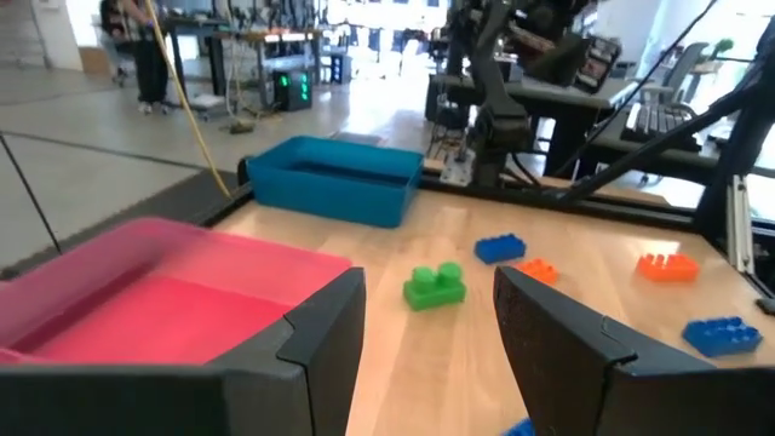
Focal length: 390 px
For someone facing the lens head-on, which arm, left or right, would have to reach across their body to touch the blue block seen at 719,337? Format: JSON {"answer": "right"}
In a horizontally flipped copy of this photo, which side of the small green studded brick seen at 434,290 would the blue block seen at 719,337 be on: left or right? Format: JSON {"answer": "left"}
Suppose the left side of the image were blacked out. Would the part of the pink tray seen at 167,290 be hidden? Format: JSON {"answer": "yes"}
